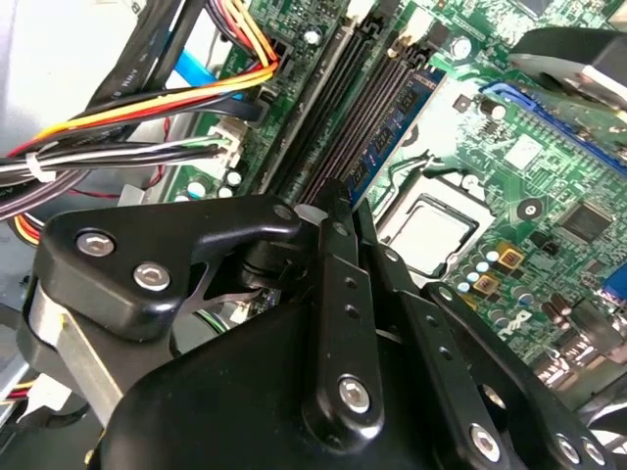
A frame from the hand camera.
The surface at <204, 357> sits 7 cm from the camera.
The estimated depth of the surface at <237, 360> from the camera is 7 cm.
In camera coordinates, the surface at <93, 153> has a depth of 12 cm.
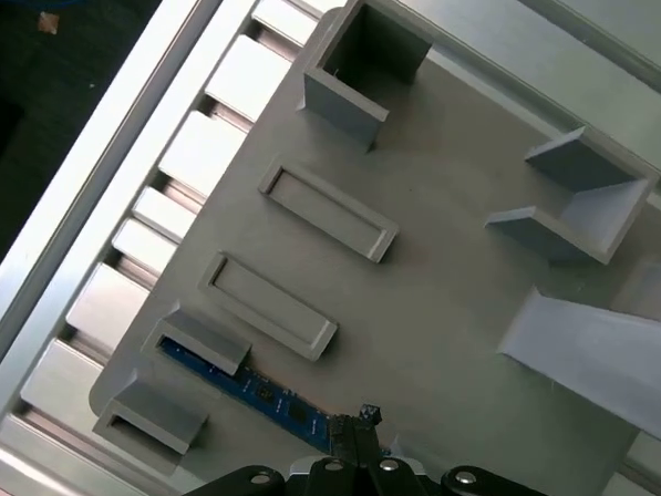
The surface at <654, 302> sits 18 cm from the camera.
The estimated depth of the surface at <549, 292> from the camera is 19 cm.
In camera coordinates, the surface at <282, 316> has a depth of 18 cm.
